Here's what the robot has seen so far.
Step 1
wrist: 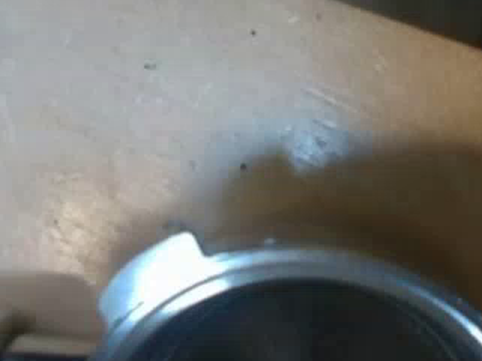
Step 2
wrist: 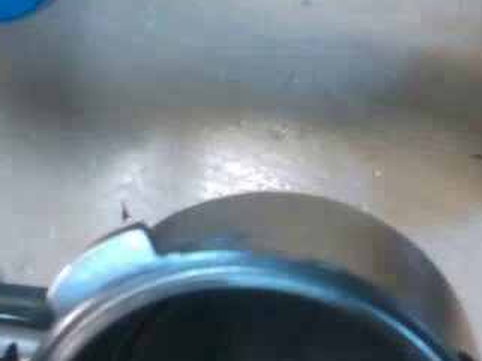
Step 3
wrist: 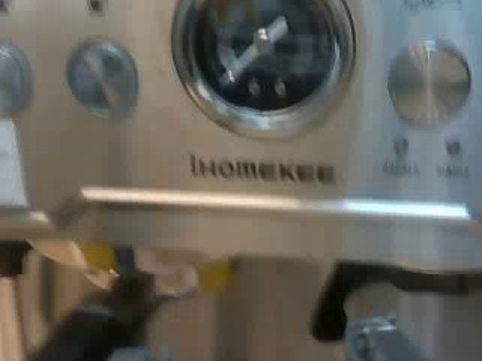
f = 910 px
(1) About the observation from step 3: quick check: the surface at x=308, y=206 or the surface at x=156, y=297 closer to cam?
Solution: The surface at x=308, y=206
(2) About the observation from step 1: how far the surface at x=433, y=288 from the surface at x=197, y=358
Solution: About 3.4 centimetres
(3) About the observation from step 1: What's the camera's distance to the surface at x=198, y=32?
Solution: About 14.0 centimetres
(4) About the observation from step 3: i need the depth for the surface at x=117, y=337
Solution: About 27.3 centimetres
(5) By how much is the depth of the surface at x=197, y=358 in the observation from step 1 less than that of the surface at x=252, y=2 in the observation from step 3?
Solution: 11.3 centimetres
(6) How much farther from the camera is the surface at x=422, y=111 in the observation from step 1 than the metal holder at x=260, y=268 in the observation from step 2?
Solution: 3.3 centimetres
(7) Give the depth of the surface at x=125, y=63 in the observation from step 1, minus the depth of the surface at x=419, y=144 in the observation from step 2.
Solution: -9.6 centimetres
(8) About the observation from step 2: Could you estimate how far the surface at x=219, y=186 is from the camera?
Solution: About 25.9 centimetres
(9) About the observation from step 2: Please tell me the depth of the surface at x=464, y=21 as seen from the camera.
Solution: About 23.0 centimetres
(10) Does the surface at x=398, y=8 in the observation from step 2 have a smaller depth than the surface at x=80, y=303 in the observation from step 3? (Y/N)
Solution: Y
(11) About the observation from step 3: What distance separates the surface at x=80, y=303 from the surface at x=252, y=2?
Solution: About 20.7 centimetres
